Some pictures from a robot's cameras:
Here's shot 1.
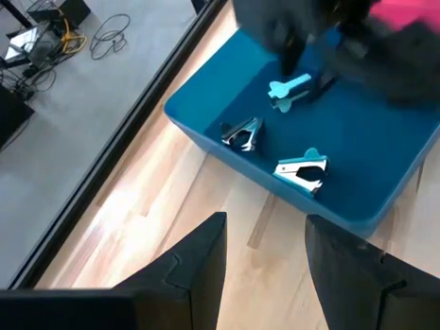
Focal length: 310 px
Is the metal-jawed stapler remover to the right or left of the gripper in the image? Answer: right
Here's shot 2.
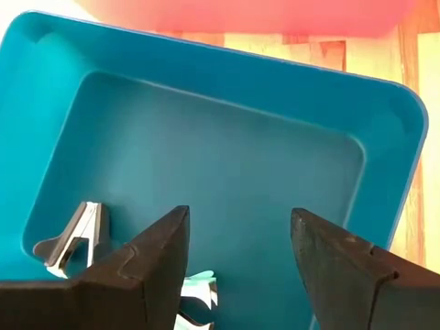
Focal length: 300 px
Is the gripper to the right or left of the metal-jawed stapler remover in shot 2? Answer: right
